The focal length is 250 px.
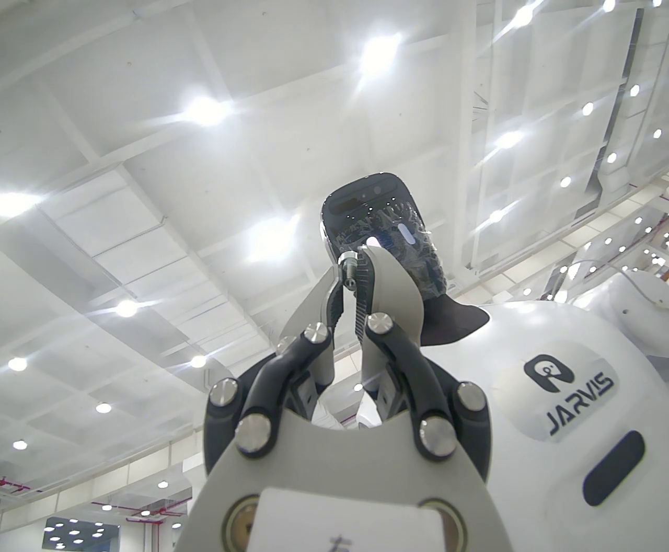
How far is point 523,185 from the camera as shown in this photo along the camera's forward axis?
3.629 metres

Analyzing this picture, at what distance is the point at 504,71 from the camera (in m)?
2.647

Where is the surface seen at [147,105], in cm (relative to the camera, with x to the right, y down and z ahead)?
(-156.2, -127.3, 186.5)

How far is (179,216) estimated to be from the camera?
2.450 meters

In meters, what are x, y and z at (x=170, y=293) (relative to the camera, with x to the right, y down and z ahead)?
(-1.940, 0.324, 2.735)

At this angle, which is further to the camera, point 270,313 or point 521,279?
point 521,279

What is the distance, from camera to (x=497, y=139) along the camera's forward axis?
3.110 m

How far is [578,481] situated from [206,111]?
268.6cm

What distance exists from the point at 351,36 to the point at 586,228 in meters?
4.784

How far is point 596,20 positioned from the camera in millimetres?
2488

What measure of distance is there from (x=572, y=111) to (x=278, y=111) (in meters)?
3.784

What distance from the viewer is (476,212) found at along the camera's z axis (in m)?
3.642

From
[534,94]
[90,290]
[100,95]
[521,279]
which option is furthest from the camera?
[521,279]

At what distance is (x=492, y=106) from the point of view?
111.35 inches

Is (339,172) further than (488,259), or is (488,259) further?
(488,259)

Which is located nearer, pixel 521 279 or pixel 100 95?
pixel 100 95

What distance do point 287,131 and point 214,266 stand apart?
1691 millimetres

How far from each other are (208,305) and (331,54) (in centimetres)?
288.1

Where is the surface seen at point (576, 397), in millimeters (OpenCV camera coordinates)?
(179, 102, 182)

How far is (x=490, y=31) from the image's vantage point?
7.680 feet

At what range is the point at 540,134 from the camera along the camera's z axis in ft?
10.570

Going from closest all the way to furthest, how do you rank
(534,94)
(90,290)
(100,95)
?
1. (100,95)
2. (90,290)
3. (534,94)

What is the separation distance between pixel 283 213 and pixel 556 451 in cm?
277.0
